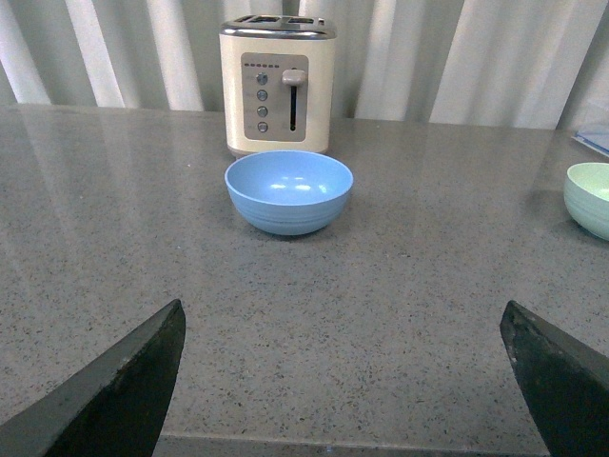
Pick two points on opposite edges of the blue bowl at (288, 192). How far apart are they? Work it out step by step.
Physical size ≈ 11.4 cm
Edges: (229, 192), (348, 192)
Size in the image = 348 - 229 = 119 px
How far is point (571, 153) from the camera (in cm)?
66.8
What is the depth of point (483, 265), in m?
0.366
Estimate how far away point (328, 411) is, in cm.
23.0
